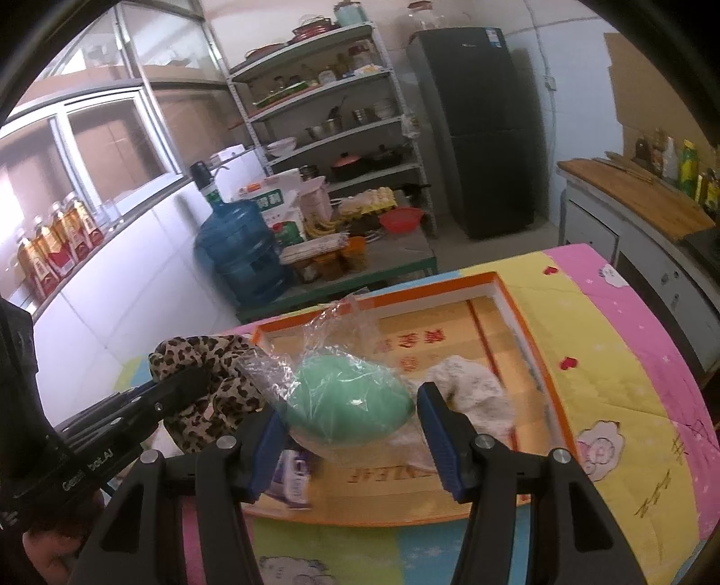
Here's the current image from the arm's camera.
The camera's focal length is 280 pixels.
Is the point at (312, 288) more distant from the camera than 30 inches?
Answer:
Yes
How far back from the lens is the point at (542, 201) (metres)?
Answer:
1.574 metres
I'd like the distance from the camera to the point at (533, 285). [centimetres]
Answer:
28.1 centimetres
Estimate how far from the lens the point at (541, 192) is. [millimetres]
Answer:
1532 millimetres
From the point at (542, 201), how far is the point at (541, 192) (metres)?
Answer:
0.071 metres
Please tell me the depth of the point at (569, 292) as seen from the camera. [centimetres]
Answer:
25.2 centimetres
